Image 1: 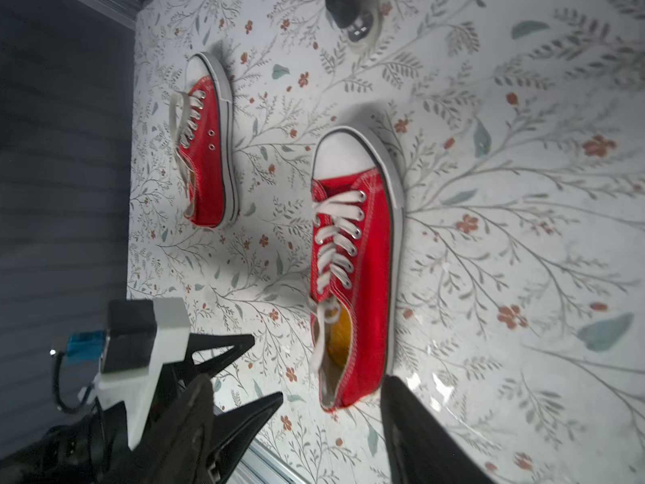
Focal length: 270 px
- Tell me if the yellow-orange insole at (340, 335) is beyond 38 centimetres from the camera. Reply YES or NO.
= NO.
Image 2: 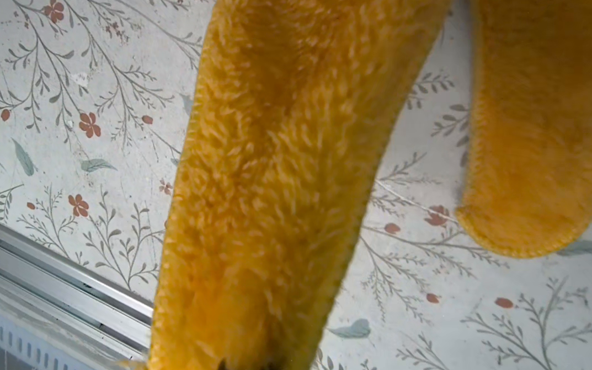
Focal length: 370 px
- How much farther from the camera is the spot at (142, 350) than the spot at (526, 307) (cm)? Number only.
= 7.4
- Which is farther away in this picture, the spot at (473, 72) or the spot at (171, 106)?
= spot at (171, 106)
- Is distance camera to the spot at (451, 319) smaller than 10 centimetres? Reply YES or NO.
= NO.
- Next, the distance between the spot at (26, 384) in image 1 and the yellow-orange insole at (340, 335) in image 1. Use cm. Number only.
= 72.8
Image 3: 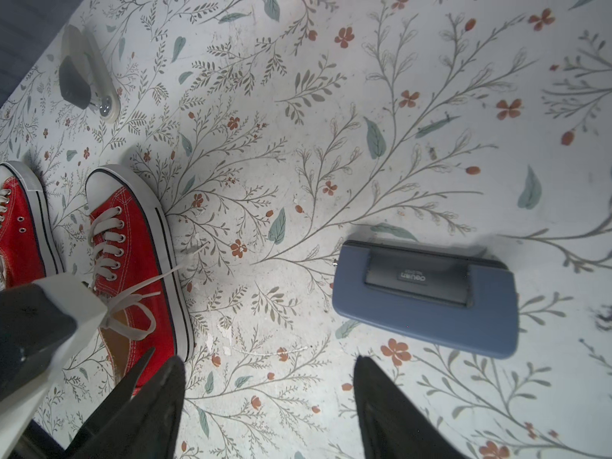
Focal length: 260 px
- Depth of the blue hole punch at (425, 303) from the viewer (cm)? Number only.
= 16.3
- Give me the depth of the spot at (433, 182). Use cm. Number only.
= 20.7
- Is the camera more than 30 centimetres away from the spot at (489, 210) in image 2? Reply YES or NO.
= NO.
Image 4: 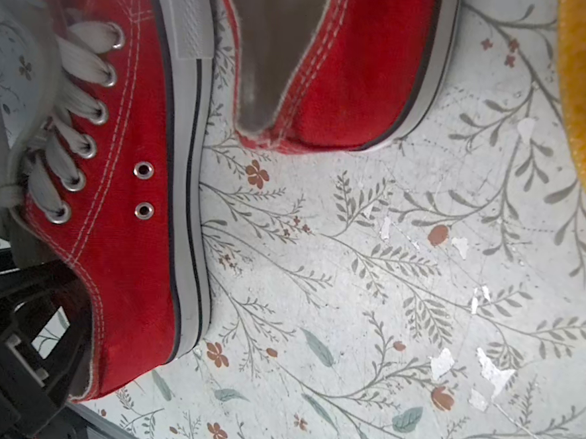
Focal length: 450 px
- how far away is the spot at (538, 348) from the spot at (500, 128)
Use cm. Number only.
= 9.0
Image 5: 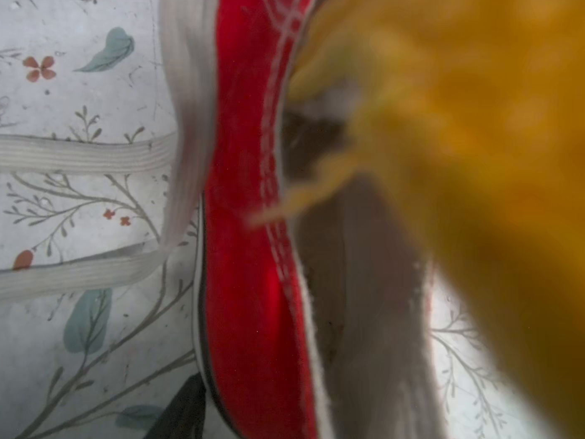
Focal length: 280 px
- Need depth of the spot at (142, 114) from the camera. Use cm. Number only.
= 12.0
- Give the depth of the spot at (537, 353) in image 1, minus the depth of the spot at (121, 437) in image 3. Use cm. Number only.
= 17.2
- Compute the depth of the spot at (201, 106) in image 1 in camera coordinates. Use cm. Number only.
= 37.1
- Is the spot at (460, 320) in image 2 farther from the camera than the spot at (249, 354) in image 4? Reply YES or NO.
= NO.
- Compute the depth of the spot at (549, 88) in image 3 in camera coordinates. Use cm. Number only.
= 18.7
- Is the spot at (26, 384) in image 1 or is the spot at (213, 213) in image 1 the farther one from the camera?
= spot at (26, 384) in image 1
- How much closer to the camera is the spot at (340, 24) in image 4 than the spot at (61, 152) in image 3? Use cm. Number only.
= 25.4
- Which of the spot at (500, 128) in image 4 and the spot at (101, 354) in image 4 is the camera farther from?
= spot at (101, 354) in image 4
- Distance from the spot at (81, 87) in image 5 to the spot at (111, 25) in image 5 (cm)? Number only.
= 3.2
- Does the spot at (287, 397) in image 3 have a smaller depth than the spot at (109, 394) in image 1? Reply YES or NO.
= NO.
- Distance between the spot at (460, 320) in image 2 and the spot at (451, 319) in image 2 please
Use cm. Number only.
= 0.5
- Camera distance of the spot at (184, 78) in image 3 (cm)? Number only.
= 29.6
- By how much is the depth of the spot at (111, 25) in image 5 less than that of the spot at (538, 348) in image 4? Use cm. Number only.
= 4.8
